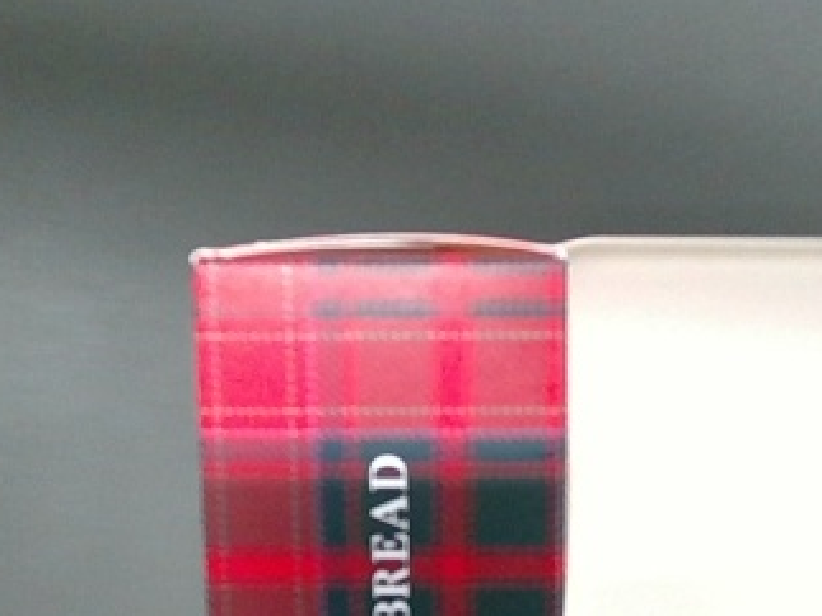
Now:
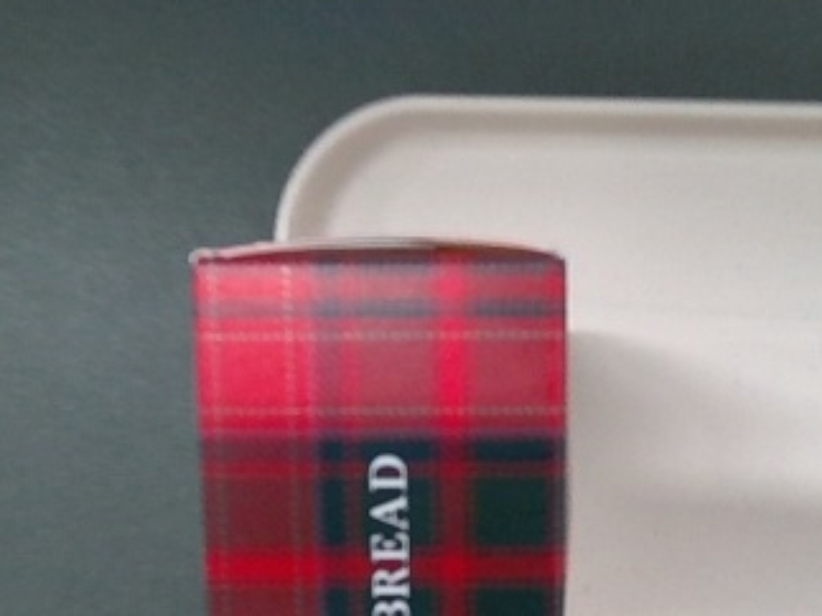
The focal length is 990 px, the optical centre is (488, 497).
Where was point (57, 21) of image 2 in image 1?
[365, 195]
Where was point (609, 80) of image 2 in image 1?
[669, 226]
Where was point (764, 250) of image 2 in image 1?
[755, 320]
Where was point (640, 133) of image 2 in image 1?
[686, 256]
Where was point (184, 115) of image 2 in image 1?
hidden
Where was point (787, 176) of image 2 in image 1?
[766, 279]
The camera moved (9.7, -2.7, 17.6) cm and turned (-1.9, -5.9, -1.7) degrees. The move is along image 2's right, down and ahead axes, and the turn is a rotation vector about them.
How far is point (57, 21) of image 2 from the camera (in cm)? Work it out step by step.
Match in image 1: (365, 195)
Lens distortion: small
Corrected for the turn = (365, 195) rotated by (1.9, 5.9, 1.7) degrees = (476, 159)
Shift in x = 476 - 57 = 419 px
Pixels from centre = 476 - 488 = -12 px
Depth = (focal length * move right - pixels from centre * move ahead) / shift = (990 * 9.7 - (-12) * 17.6) / 419 = (9603 - (-211.2)) / 419 = 9814.2 / 419 = 23.4 cm
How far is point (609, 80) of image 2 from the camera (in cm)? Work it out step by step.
Match in image 1: (669, 226)
Lens distortion: small
Corrected for the turn = (669, 226) rotated by (1.9, 5.9, 1.7) degrees = (788, 190)
Shift in x = 788 - 609 = 179 px
Pixels from centre = 788 - 488 = 300 px
Depth = (focal length * move right - pixels from centre * move ahead) / shift = (990 * 9.7 - 300 * 17.6) / 179 = (9603 - 5280) / 179 = 4323 / 179 = 24.2 cm
